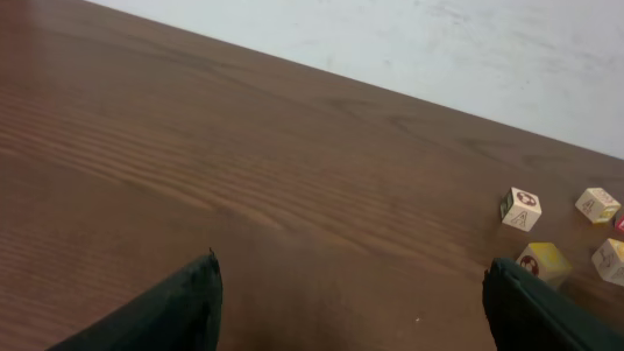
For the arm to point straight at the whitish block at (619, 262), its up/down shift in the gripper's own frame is 18.6 centimetres down.
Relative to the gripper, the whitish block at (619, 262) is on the right.
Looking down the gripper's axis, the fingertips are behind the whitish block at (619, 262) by 19.8 centimetres.
